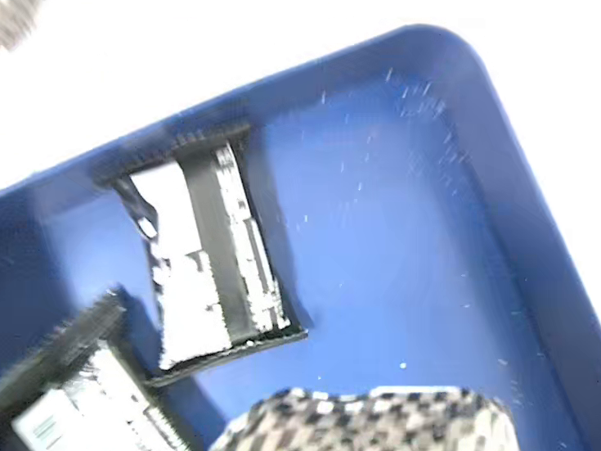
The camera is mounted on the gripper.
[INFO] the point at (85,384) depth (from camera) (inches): 7.3
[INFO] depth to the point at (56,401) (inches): 7.3
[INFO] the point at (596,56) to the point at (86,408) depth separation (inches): 1.3
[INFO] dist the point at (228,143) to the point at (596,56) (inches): 6.2
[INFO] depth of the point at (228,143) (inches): 7.6
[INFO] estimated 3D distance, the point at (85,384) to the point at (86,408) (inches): 0.3
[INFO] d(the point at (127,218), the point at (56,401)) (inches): 2.3
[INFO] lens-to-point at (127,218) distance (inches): 8.2
